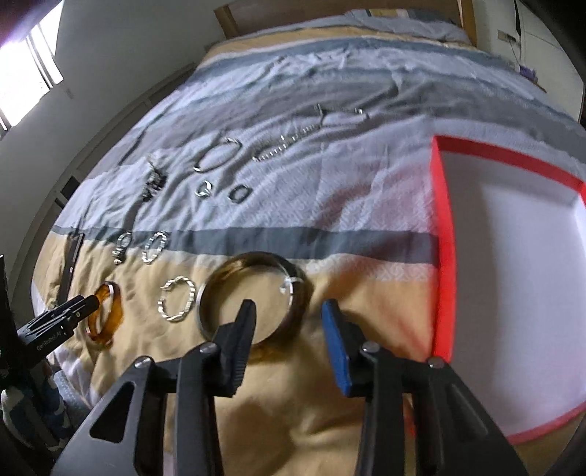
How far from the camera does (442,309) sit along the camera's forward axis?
98 millimetres

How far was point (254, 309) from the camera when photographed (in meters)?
0.112

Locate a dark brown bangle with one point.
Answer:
(252, 297)

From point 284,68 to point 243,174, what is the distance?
1.504 ft

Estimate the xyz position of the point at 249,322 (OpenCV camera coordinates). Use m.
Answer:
(-0.019, 0.036, 0.101)

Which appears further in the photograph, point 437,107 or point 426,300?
point 437,107

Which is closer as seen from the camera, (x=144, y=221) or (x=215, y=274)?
(x=215, y=274)

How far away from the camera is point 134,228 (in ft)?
0.789

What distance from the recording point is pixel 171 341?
0.459ft

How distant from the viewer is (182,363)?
0.065 m

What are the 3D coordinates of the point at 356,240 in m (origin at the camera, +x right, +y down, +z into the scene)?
(0.044, -0.004, 0.147)

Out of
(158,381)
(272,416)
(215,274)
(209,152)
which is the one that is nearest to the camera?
(158,381)

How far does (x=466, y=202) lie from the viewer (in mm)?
134

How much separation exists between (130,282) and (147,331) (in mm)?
73

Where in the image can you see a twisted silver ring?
(176, 299)

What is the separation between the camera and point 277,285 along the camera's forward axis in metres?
0.143

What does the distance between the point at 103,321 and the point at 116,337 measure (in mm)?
48

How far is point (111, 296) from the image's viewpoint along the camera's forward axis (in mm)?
179

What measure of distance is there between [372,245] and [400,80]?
361mm
